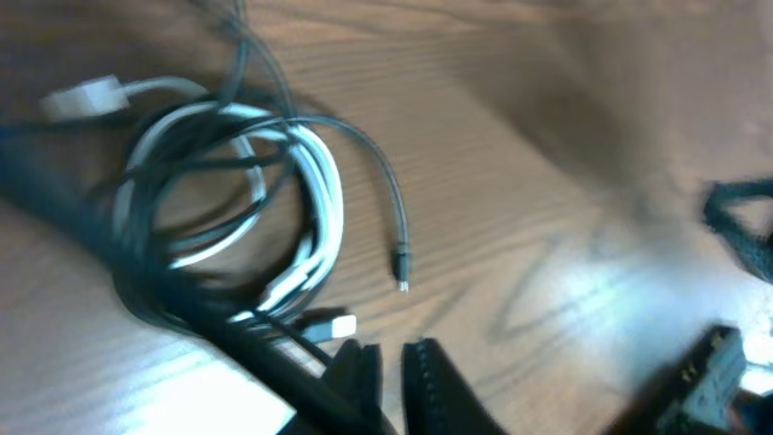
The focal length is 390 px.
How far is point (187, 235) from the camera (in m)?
0.193
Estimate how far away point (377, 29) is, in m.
0.258
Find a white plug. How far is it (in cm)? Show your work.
Location: (94, 98)
Opposite edges: (79, 84), (88, 116)
Size in pixels = √((88 - 79)² + (116 - 84)²) = 33 px
Actual size ≈ 1.4 cm
Depth = focal length · actual size / size in pixels = 390 · 1.4 / 33 = 16.5 cm
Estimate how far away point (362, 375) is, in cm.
7.5
